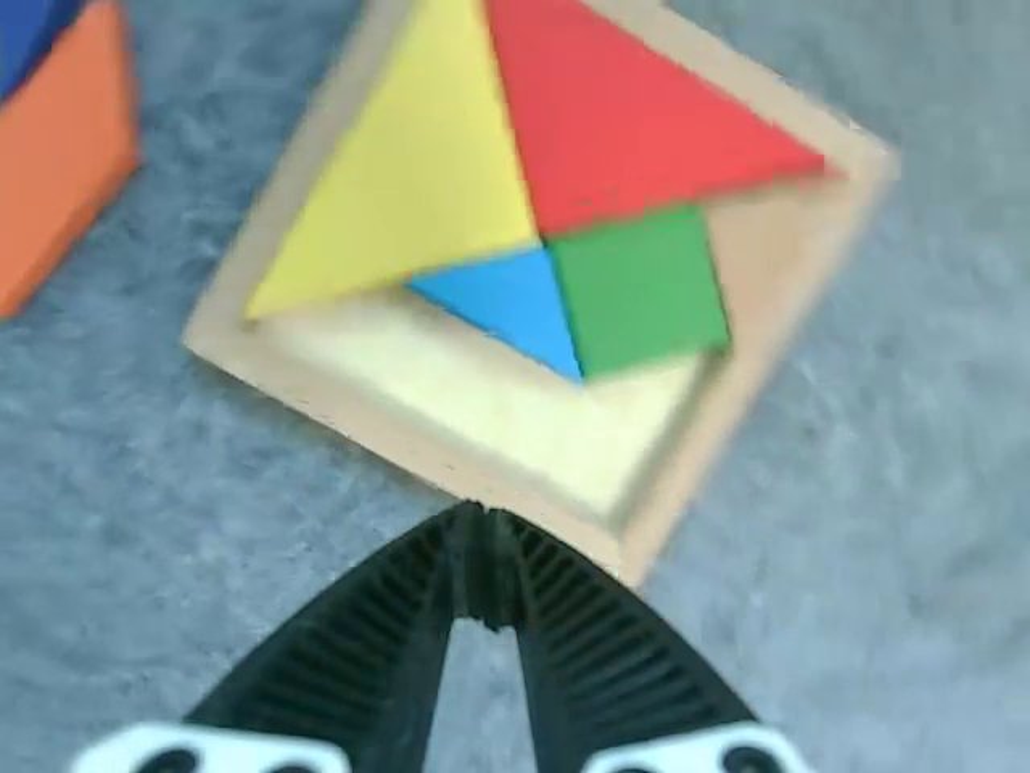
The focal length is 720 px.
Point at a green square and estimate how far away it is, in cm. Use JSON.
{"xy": [638, 277], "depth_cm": 16.5}
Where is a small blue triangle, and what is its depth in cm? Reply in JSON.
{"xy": [506, 293], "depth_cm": 16.4}
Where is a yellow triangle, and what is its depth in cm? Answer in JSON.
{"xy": [420, 192], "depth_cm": 16.2}
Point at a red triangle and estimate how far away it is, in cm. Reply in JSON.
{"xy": [623, 136], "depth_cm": 16.4}
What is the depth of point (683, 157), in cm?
16.5
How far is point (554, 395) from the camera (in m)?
0.175
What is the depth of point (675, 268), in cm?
16.6
